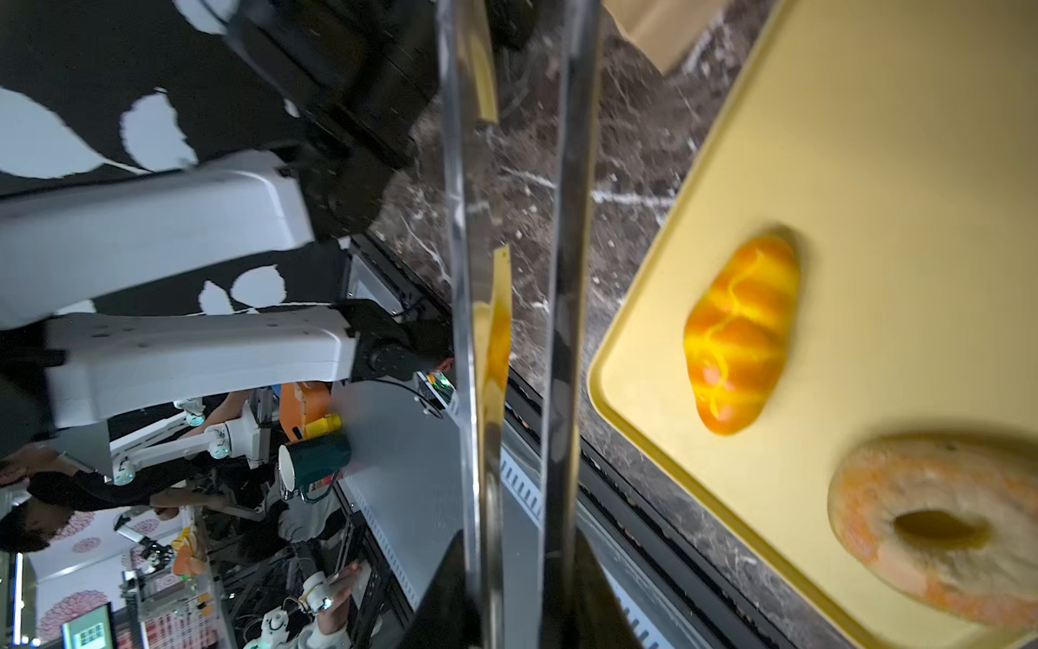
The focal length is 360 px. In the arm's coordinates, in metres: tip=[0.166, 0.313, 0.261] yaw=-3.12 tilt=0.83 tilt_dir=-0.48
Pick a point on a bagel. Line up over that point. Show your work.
Bagel: pixel (931, 498)
Where the gripper would land: (728, 392)
Offset right in the image ≈ 0.094 m
Offset up in the image ≈ -0.037 m
Image right, in the arm's axes = (cos(yaw), sin(yaw)) = (cos(-3.12), sin(-3.12)) = (-1.000, -0.022)
Image up, in the arm's axes = (-sin(yaw), cos(yaw)) = (0.022, -1.000)
Move = offset right * image right + offset up * image up = 0.094 * (-1.000, -0.022) + (-0.037) * (0.022, -1.000) = (-0.095, 0.035) m
Target = tip + move = (0.166, 0.313) + (-0.095, 0.035) = (0.071, 0.348) m
Length of the move = sqrt((-0.095)^2 + 0.035^2) = 0.101 m
Lined up before moving (within 0.02 m)? 0.101 >= 0.02, so no
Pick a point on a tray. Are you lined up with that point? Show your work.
Tray: pixel (873, 140)
Where the gripper would land: (728, 392)
Offset right in the image ≈ 0.058 m
Offset up in the image ≈ 0.144 m
Image right, in the arm's axes = (cos(yaw), sin(yaw)) = (cos(-3.12), sin(-3.12)) = (-1.000, -0.022)
Image up, in the arm's axes = (-sin(yaw), cos(yaw)) = (0.022, -1.000)
Move = offset right * image right + offset up * image up = 0.058 * (-1.000, -0.022) + 0.144 * (0.022, -1.000) = (-0.055, -0.145) m
Target = tip + move = (0.166, 0.313) + (-0.055, -0.145) = (0.111, 0.168) m
Length of the move = sqrt((-0.055)^2 + (-0.145)^2) = 0.155 m
Lined up (within 0.02 m)? 0.155 >= 0.02, so no
